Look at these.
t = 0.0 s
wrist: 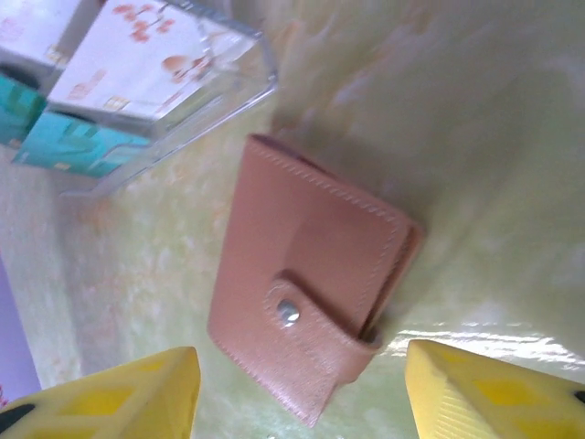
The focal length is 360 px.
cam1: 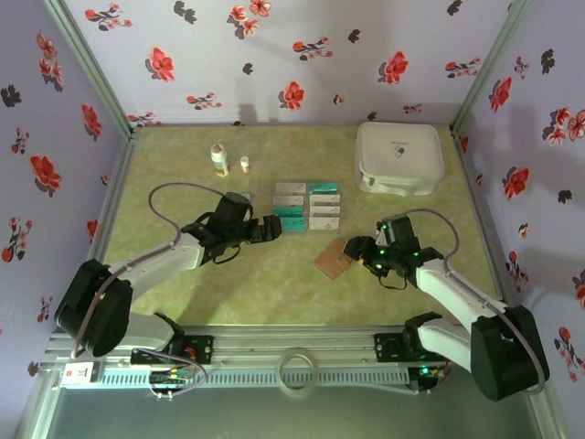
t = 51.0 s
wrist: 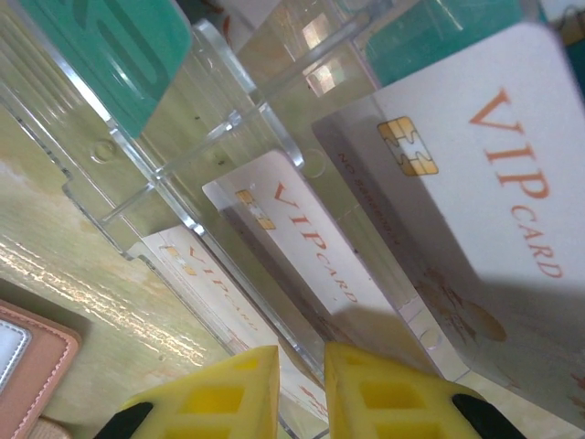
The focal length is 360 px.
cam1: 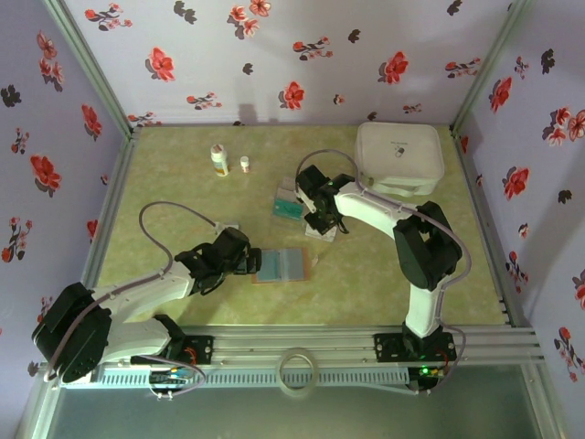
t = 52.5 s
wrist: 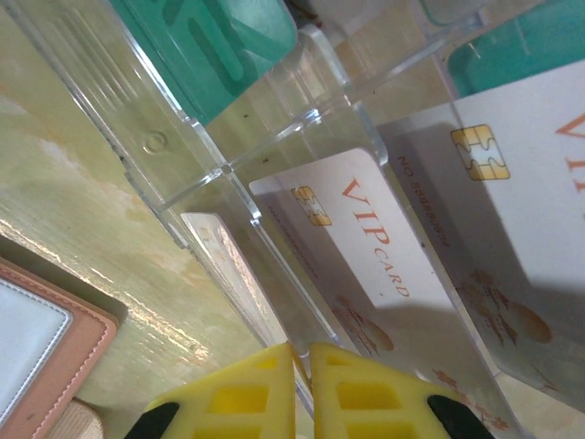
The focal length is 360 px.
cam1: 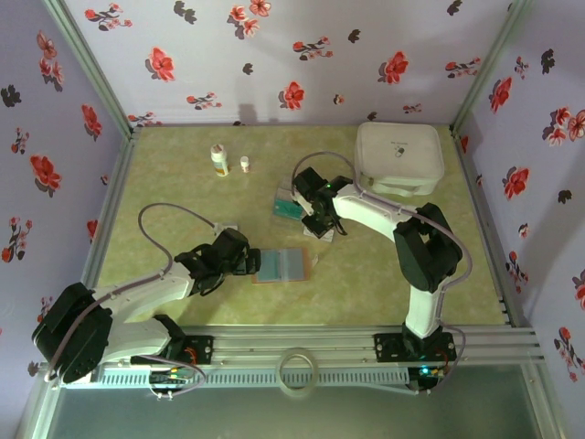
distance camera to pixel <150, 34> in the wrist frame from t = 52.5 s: 3 in
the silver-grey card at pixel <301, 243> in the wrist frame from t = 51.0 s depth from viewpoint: 3 in
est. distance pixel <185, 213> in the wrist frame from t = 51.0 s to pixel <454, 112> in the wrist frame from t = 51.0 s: 4 in
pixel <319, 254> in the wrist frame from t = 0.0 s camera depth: 5 in
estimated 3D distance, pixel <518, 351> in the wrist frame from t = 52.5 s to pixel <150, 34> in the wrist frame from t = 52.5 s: 5 in
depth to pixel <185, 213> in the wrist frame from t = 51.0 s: 5 in
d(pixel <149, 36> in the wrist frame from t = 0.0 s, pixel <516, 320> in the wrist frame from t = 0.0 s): 6 in
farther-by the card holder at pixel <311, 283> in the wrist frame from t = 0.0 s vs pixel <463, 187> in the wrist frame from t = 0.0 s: 1 in
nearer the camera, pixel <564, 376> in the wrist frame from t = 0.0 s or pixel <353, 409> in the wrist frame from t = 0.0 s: pixel <564, 376> in the wrist frame from t = 0.0 s
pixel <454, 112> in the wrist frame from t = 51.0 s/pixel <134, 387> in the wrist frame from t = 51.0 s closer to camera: pixel <454, 112> in the wrist frame from t = 51.0 s
